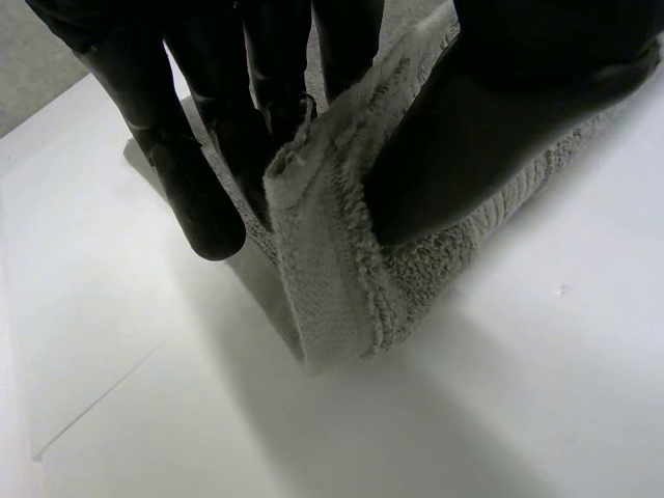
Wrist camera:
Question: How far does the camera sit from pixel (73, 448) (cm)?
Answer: Roughly 20.6 cm.

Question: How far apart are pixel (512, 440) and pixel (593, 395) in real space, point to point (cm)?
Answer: Close to 3.2 cm.

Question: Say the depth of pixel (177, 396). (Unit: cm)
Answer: About 20.1 cm.

